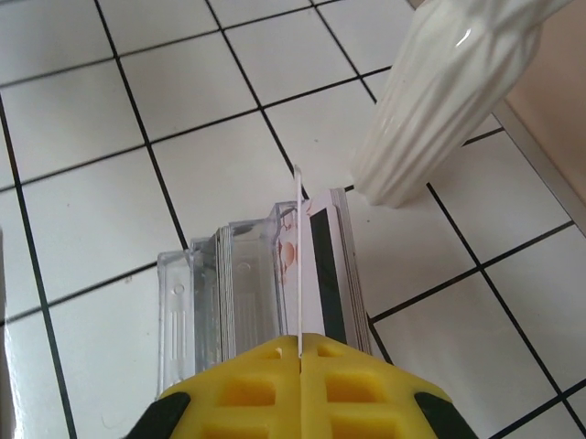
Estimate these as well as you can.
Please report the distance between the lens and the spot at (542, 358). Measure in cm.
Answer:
approximately 25.6 centimeters
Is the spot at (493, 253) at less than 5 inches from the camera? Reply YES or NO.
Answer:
NO
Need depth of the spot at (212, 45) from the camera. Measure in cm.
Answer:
approximately 33.8 centimeters
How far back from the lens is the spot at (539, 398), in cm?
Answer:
approximately 24.6 centimeters
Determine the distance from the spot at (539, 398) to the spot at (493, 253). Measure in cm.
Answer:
approximately 10.4 centimeters
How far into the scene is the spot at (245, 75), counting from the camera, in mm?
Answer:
approximately 329 millimeters
